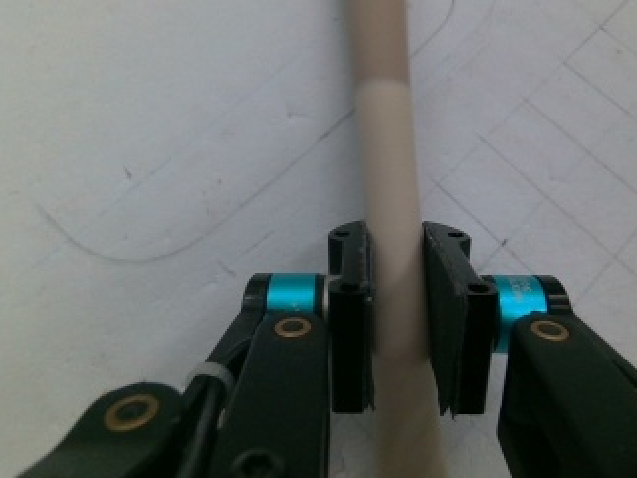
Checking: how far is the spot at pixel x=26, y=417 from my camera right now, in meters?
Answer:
Around 0.107m.
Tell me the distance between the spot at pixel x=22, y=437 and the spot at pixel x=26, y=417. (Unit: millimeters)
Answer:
Roughly 4mm.
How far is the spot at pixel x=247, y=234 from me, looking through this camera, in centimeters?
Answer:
Looks like 11.6cm.
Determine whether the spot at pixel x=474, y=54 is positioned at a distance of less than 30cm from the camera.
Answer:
Yes.
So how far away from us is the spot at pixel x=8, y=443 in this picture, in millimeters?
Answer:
Maybe 105mm.
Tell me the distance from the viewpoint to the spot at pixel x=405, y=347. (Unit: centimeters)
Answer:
Maybe 8.5cm.
